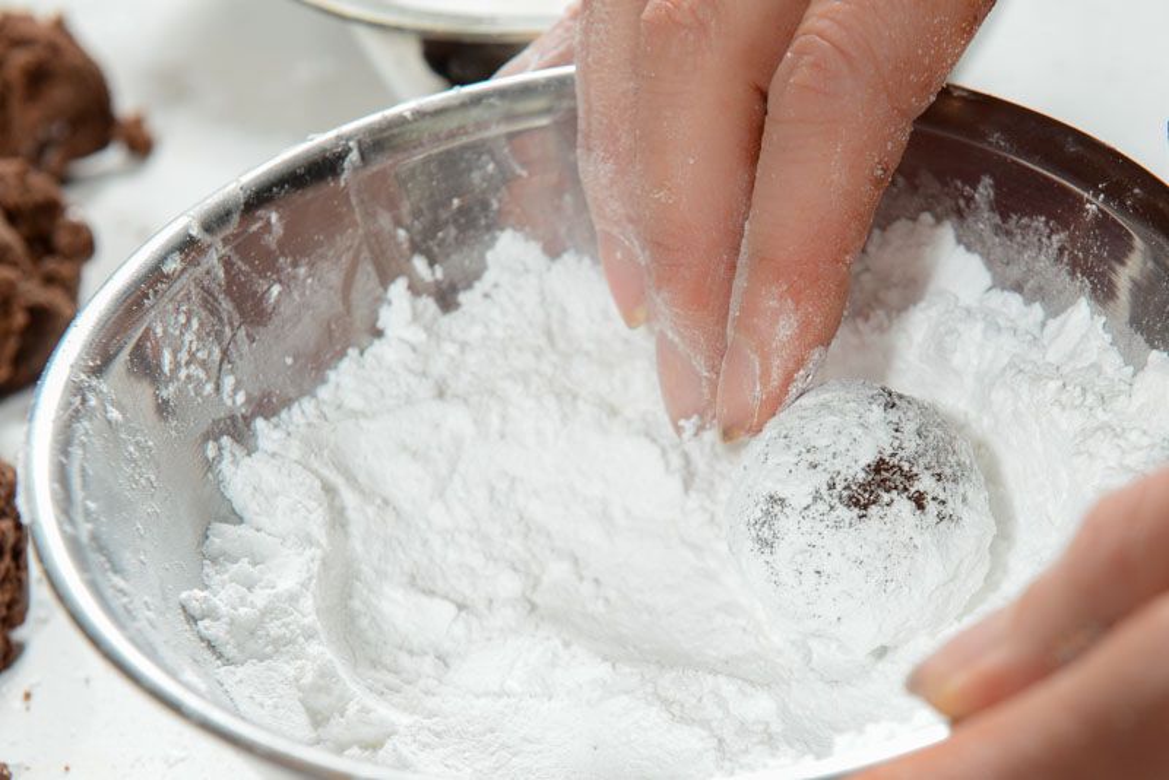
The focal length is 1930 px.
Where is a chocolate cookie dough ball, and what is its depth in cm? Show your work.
Location: (862, 519)
Edge pixels: (807, 393), (912, 636)
Size in the image = sqrt((912 - 807)^2 + (636 - 393)^2) = 265 px
Actual size ≈ 3.5 cm
Distance = focal length * actual size / size in the image = 1930 * 3.5 / 265 = 25.5 cm
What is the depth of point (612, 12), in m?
0.283
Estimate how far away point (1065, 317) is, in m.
0.280
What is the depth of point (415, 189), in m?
0.305
